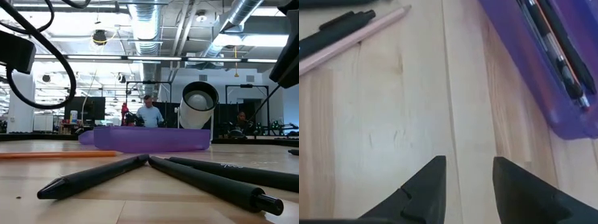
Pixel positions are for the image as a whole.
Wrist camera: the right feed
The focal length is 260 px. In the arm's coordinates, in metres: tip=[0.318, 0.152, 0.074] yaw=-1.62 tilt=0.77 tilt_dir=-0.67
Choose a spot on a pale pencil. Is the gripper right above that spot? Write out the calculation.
Pale pencil: at (300, 63)
Spot straight below the gripper: (395, 173)
Offset right in the picture ≈ -0.069 m
Offset up in the picture ≈ 0.068 m
Picture right, in the arm's axes = (cos(yaw), sin(yaw)) = (cos(-1.62), sin(-1.62)) = (-0.049, -0.999)
Picture up, in the arm's axes = (-sin(yaw), cos(yaw)) = (0.999, -0.049)
Move = offset right × picture right + offset up × picture up = -0.069 × (-0.049, -0.999) + 0.068 × (0.999, -0.049) = (0.071, 0.066) m
Goal = tip + move = (0.318, 0.152) + (0.071, 0.066) = (0.389, 0.218) m
Distance to move = √(0.071² + 0.066²) = 0.097 m
Lined up (within 0.02 m)? 0.097 ≥ 0.02, so no
